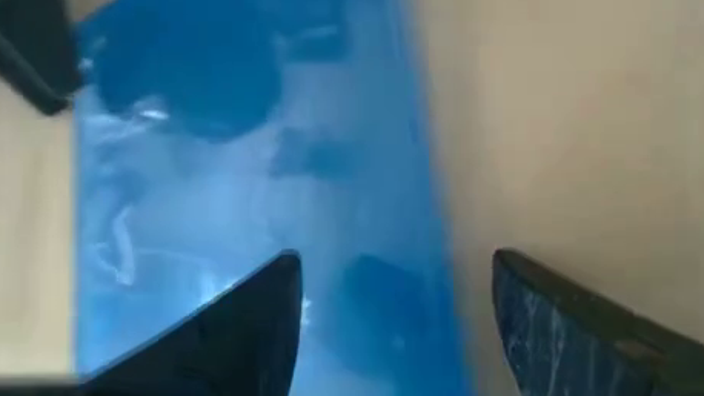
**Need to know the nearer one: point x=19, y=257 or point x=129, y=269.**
That's point x=129, y=269.

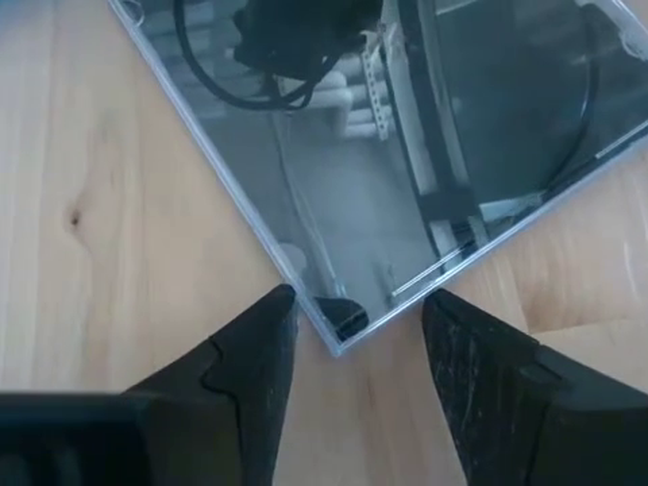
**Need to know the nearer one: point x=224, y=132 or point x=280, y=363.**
That's point x=280, y=363.

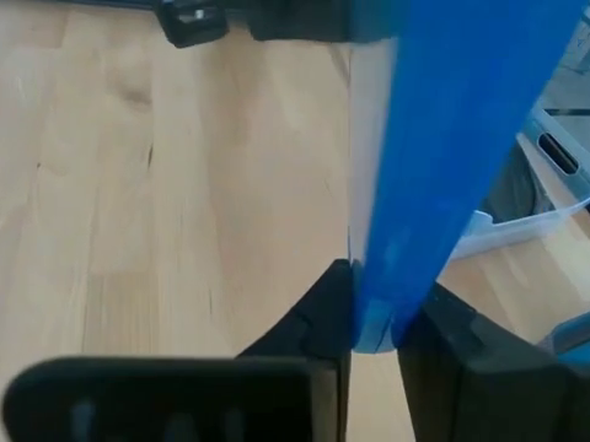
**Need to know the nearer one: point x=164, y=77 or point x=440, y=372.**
That's point x=440, y=372.

